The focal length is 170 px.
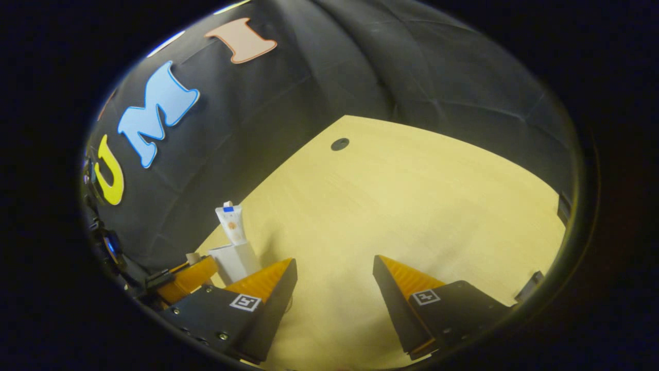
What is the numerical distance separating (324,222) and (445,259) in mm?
213

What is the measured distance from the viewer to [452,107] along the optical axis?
30.7 cm

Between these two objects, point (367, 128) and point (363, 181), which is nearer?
point (363, 181)

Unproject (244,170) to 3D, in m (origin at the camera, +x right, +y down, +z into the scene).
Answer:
(-0.259, -0.112, 0.495)

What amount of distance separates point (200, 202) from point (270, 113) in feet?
1.35

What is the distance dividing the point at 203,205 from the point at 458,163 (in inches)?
28.57

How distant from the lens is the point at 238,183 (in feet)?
1.67

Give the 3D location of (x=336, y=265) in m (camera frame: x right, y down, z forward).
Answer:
(0.017, 0.110, 0.242)

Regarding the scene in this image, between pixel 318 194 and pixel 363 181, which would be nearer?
pixel 363 181

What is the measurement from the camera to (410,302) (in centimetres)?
6.9

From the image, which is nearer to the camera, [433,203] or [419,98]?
[433,203]

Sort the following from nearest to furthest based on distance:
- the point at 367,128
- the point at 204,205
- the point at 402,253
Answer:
the point at 402,253, the point at 367,128, the point at 204,205

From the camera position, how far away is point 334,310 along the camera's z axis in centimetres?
19.4

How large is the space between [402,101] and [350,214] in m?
0.49

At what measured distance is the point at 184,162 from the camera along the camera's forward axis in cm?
37.3

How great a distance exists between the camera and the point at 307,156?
0.48 metres

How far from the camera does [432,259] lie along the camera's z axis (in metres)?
0.17

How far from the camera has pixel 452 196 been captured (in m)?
0.20

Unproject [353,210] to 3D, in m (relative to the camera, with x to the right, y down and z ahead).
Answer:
(0.048, 0.017, 0.289)

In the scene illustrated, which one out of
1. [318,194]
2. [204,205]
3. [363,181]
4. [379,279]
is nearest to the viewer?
[379,279]

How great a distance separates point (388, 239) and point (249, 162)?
467mm

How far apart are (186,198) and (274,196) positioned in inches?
13.50

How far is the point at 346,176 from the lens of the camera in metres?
0.35
